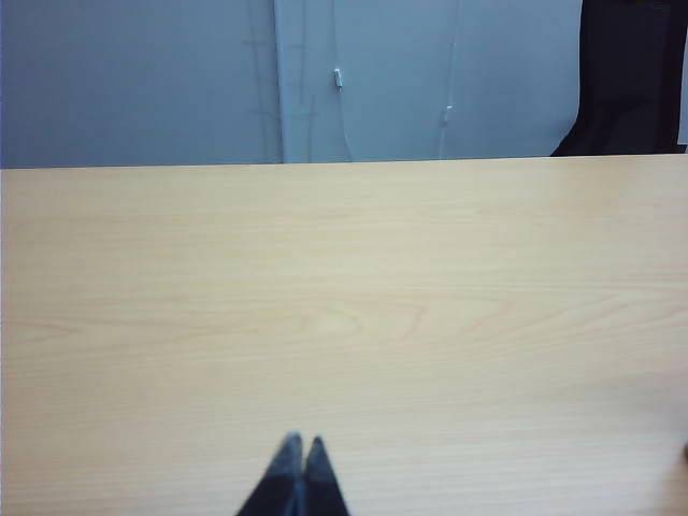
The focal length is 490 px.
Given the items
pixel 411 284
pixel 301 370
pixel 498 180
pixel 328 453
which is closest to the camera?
pixel 328 453

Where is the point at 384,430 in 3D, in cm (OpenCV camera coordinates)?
(1.9, 10.3, 29.5)

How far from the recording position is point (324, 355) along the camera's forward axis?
0.355 m

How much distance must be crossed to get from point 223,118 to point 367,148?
58.3 centimetres

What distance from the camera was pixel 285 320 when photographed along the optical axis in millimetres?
390

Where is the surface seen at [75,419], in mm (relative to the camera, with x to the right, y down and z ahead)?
(-171, 99, 302)

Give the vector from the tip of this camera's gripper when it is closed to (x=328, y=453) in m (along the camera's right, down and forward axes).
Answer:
(-0.005, 0.073, 0.186)

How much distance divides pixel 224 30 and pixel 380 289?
1651 mm

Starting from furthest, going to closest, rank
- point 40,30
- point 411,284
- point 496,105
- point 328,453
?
1. point 496,105
2. point 40,30
3. point 411,284
4. point 328,453

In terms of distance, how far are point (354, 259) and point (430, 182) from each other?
24.0cm

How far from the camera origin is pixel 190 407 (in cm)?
31.1

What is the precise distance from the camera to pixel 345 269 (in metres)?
0.462

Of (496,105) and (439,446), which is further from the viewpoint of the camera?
(496,105)

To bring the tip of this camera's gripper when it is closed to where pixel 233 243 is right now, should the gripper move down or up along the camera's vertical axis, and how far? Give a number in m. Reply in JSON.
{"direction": "up", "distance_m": 0.054}

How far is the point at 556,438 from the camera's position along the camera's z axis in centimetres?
29.1

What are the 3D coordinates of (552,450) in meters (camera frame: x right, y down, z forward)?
(0.115, 0.111, 0.284)

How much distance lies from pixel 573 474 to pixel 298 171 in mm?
535

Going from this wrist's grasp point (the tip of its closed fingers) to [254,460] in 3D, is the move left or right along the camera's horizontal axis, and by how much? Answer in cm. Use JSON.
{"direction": "left", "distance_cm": 4.7}

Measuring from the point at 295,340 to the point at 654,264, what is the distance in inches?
13.89

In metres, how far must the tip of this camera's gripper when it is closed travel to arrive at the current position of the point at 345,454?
0.200

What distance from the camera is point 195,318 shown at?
0.393m

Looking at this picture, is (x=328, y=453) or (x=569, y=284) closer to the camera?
(x=328, y=453)

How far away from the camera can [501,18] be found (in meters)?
1.833

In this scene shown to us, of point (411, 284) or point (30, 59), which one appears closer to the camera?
point (411, 284)

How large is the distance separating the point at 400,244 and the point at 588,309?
185 mm

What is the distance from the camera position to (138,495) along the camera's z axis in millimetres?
259

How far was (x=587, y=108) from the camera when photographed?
5.351 feet
